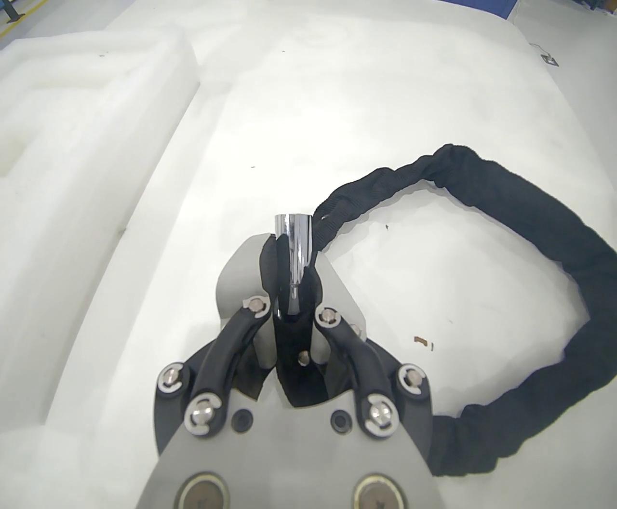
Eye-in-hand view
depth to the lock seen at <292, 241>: 4.5 inches
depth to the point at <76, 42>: 7.3 inches
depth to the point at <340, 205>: 5.7 inches
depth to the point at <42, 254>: 4.2 inches
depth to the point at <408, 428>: 2.4 inches
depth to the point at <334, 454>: 2.0 inches
